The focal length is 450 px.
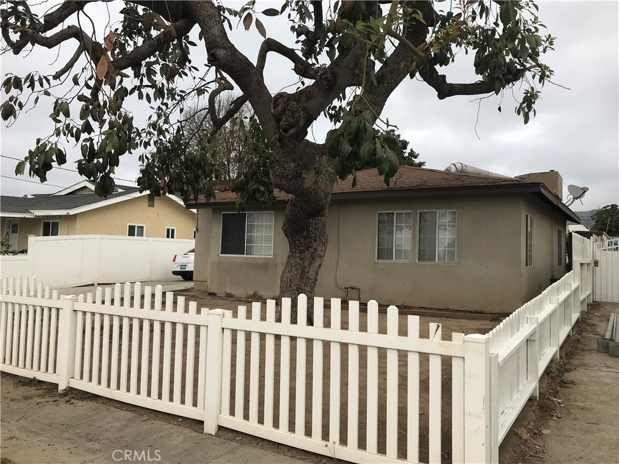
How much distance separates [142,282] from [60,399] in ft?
49.9

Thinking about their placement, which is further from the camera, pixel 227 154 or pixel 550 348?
pixel 227 154

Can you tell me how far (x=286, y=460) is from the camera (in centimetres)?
328

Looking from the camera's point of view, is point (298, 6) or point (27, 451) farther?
point (298, 6)

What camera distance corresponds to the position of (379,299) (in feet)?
37.1

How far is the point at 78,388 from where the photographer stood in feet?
15.5

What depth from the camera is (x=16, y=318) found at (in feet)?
17.4

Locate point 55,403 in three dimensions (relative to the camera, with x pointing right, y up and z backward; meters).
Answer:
(-2.56, -1.73, -4.52)

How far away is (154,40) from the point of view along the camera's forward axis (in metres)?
6.88

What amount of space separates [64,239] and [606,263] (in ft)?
59.1

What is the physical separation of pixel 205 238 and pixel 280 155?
39.5 feet

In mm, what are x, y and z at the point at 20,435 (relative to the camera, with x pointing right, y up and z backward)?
(-2426, -1706, -3754)

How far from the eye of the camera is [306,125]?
20.5ft

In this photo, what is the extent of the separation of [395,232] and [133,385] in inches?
317

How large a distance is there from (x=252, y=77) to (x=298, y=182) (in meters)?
1.90

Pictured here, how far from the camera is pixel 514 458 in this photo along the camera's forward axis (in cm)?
333

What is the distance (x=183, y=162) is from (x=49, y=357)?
5413 mm

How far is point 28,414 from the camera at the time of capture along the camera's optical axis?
4.23 meters

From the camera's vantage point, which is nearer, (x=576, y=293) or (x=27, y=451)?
(x=27, y=451)

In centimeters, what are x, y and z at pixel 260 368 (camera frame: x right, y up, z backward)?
(-61, -173, -565)

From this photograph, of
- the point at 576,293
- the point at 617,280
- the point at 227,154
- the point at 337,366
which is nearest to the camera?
the point at 337,366

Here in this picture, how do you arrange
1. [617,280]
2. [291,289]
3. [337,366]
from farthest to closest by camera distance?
[617,280] > [291,289] > [337,366]

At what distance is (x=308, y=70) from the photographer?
834cm
